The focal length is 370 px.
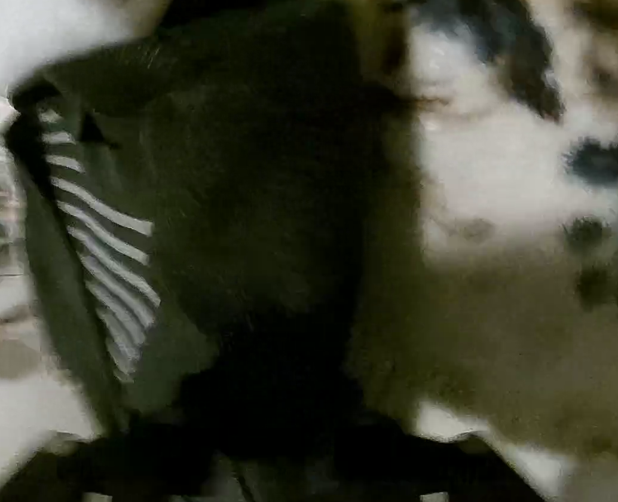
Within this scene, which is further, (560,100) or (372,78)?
(372,78)

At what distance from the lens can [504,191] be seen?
0.297 feet

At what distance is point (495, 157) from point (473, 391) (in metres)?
0.08

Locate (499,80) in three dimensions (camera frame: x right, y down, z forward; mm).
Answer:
(52, -44, 81)

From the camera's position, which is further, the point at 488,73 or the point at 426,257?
the point at 426,257

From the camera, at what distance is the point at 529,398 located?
98 millimetres

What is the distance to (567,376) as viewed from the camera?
0.09 m

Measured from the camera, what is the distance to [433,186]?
0.10 m

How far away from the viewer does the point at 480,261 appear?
10.1 centimetres

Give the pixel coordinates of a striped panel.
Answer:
(106,233)

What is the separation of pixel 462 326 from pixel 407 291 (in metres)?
0.02

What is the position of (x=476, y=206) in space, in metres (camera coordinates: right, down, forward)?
(0.048, -0.012, 0.098)

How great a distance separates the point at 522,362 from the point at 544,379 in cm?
1.0

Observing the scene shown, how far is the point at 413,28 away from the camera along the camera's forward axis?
90 mm

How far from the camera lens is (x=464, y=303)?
107mm

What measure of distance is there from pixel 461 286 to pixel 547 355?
3.6cm

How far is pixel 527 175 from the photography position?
85mm

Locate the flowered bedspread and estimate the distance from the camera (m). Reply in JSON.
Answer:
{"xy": [537, 114], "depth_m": 0.078}
